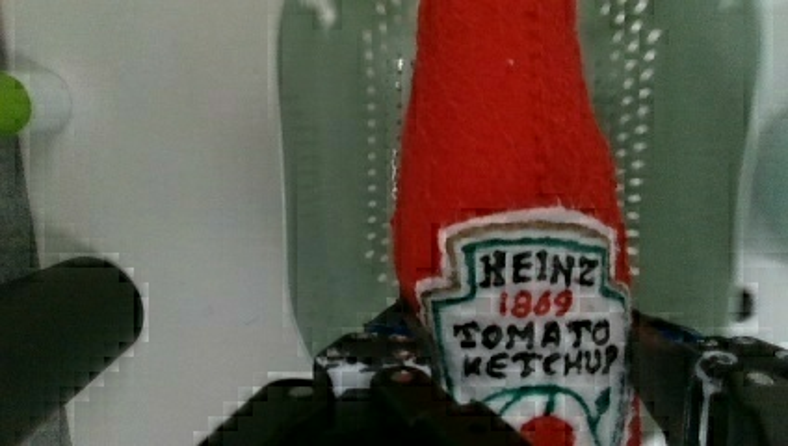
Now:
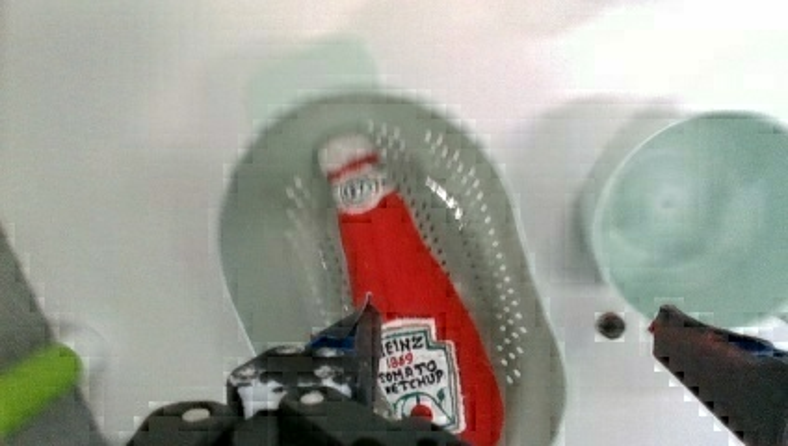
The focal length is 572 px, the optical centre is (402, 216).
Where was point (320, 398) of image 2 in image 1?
on the gripper
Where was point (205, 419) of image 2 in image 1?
on the gripper
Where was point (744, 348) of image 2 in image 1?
on the gripper
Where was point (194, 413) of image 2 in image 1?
on the gripper
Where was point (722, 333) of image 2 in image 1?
on the gripper
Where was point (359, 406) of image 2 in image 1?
on the gripper
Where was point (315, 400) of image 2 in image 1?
on the gripper
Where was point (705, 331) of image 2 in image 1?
on the gripper
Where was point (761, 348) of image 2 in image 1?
on the gripper
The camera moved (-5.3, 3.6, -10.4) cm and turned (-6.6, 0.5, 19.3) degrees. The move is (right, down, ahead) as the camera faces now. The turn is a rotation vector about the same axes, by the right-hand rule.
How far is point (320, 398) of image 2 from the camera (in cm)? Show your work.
Match in image 1: it moves with the camera, so can't triangulate
Depth ≈ 10.1 cm
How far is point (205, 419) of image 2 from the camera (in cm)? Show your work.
Match in image 1: it moves with the camera, so can't triangulate
Depth ≈ 9.4 cm
